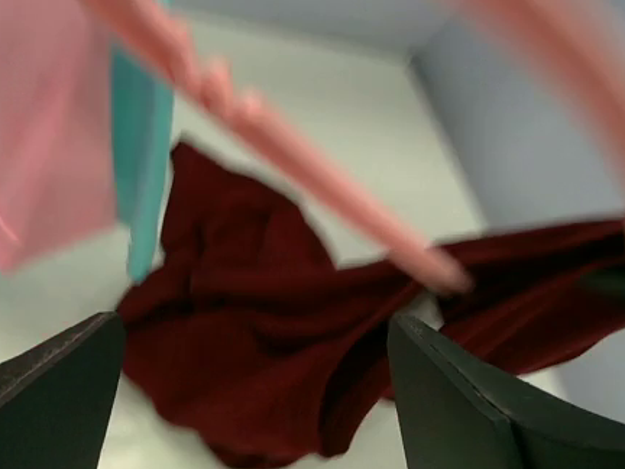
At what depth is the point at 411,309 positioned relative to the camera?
31.6cm

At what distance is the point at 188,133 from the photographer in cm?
60.2

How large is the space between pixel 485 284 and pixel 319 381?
0.115 meters

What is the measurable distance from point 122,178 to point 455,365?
0.779 ft

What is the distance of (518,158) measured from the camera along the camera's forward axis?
82.3cm

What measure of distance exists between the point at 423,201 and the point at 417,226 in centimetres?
5.1

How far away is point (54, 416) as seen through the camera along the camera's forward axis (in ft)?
0.330

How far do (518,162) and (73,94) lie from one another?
717 millimetres

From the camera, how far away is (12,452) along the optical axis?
84 millimetres

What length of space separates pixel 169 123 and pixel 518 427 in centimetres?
24.8

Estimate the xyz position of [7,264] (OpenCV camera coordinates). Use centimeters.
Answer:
(-14.1, 1.4, 25.1)

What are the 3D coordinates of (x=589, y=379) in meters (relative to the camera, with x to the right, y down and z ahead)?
(0.358, 0.189, 0.744)

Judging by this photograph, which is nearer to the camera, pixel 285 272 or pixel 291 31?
pixel 285 272

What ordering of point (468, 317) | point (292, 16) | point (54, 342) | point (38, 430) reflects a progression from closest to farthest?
point (38, 430) < point (54, 342) < point (468, 317) < point (292, 16)

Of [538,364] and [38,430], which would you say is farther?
[538,364]

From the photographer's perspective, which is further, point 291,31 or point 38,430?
point 291,31

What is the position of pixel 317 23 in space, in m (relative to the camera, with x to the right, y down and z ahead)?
(0.006, -0.299, 0.819)

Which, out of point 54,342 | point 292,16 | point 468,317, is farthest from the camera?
point 292,16

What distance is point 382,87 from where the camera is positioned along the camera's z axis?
86.2 cm

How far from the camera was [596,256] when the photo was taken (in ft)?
0.885

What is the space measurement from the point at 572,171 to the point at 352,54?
1.149 ft

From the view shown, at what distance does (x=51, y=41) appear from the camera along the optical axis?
21.0cm

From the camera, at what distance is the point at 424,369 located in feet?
0.375
